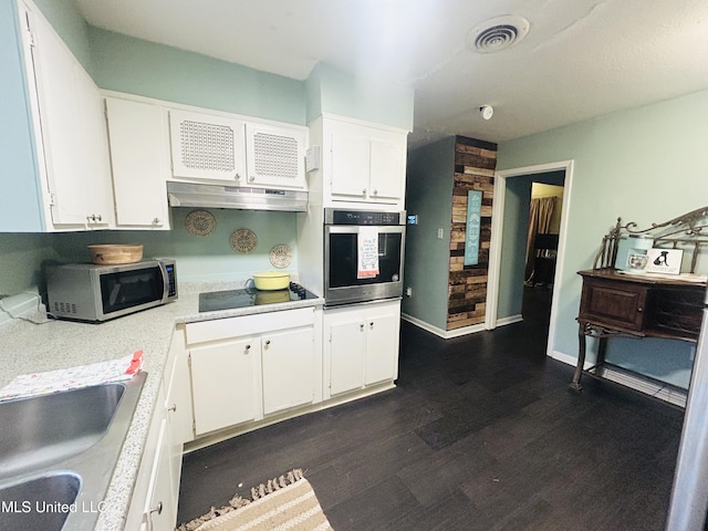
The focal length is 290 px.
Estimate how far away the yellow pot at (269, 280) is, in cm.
216.2
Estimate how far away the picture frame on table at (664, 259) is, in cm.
220.1
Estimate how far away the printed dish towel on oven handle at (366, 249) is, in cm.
212.9
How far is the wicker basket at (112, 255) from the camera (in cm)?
158.1
